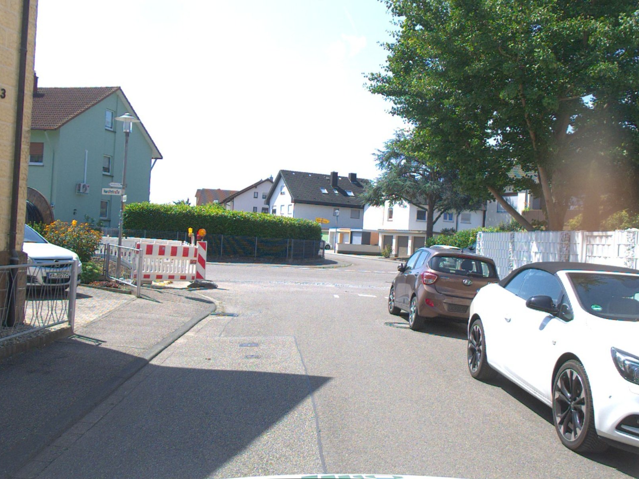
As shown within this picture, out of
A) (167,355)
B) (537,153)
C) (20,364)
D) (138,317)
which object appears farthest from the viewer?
(537,153)

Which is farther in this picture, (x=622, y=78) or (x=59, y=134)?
(x=59, y=134)

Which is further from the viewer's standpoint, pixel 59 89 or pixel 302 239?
pixel 59 89

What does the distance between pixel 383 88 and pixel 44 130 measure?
24936mm

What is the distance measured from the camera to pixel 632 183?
13985 mm

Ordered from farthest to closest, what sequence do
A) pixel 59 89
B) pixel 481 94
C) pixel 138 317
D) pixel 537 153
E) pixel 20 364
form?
1. pixel 59 89
2. pixel 537 153
3. pixel 481 94
4. pixel 138 317
5. pixel 20 364

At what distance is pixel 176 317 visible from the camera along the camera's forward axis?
37.4ft

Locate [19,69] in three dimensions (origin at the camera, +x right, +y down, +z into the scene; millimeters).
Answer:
(-4090, -2215, 8781)

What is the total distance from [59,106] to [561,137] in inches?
1247

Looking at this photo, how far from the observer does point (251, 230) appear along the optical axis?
3458cm

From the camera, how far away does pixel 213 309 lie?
1356 cm

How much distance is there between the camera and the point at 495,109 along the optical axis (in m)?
14.9

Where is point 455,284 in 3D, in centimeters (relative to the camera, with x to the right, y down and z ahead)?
(244, 78, 1160)

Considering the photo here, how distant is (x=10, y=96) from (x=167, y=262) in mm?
12163

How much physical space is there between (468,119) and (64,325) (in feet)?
34.8

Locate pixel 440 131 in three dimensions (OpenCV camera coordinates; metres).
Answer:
(3.21, -2.72, 17.05)

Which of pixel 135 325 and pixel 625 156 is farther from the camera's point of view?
pixel 625 156

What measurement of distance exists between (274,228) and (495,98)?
21.8m

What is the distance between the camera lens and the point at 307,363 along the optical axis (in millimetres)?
7837

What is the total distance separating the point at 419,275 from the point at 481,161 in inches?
253

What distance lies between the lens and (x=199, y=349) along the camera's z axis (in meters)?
8.78

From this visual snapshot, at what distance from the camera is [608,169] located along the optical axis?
13.8m

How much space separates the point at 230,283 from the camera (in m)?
19.2
